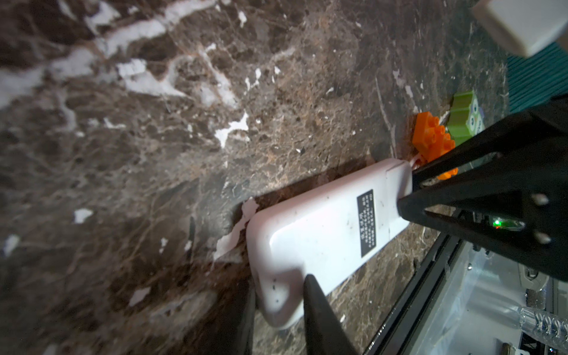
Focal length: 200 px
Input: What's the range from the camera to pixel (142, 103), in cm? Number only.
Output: 7.2
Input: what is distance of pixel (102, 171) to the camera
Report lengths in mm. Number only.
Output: 67
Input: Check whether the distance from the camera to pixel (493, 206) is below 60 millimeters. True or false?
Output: false
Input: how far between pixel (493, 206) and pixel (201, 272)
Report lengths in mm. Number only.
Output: 189
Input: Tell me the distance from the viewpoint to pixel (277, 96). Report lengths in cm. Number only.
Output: 10.6
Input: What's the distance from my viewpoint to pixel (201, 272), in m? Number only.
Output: 0.087
